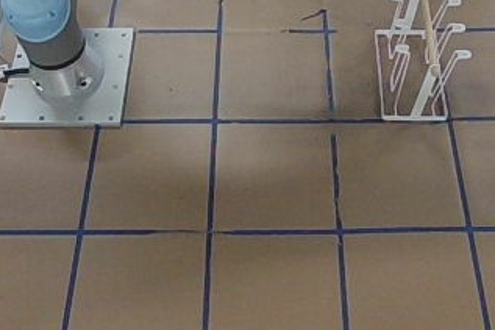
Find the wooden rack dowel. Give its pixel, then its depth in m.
(433, 69), 1.031 m
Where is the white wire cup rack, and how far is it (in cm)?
(413, 74), 122.3 cm
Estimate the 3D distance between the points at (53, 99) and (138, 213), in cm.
31.7
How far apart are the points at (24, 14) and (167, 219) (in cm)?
44.5
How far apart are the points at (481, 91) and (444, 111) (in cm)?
10.3
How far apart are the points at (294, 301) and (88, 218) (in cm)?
41.4
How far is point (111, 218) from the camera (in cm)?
108.0
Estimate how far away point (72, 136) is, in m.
1.163
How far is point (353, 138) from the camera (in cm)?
115.6
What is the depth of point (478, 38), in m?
1.277
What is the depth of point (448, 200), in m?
1.087
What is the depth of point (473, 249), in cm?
103.7
